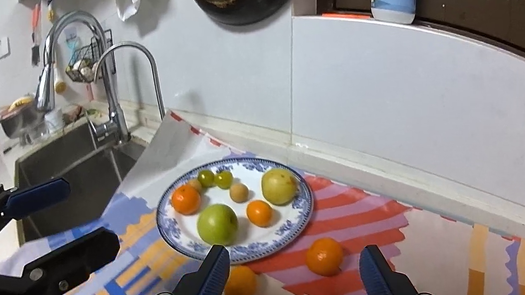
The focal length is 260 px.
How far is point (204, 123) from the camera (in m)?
0.492
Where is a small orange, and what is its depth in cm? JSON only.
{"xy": [326, 253], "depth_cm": 24.4}
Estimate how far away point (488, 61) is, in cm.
20.4
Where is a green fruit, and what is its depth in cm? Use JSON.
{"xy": [218, 221], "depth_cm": 26.6}
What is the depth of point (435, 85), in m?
0.256
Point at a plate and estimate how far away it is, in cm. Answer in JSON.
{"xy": [255, 243], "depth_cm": 28.3}
